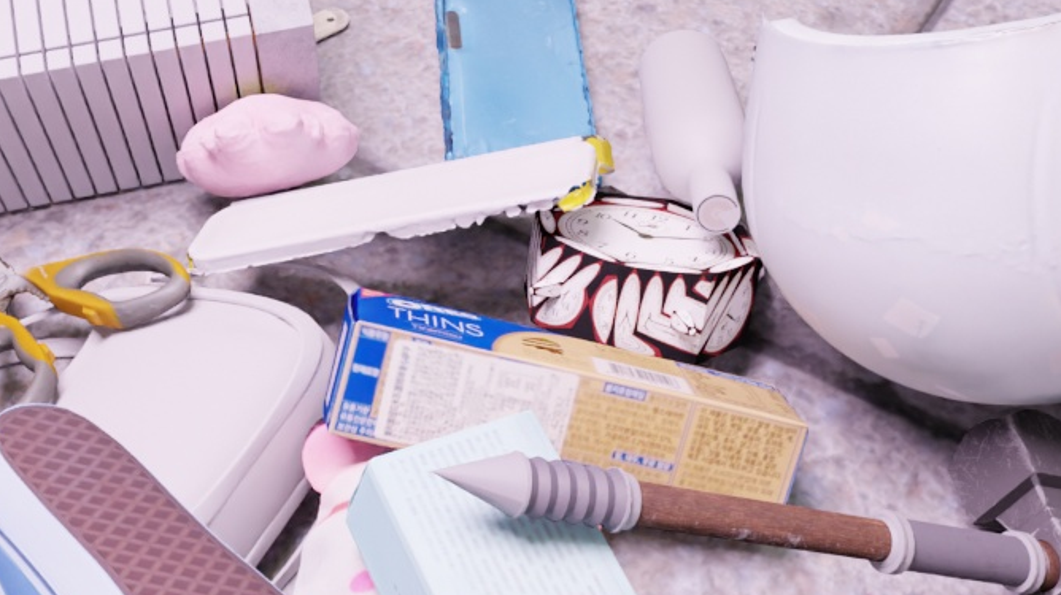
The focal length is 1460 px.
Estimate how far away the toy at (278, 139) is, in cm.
77.6
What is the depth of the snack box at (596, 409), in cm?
65.1
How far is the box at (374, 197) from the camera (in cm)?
74.6
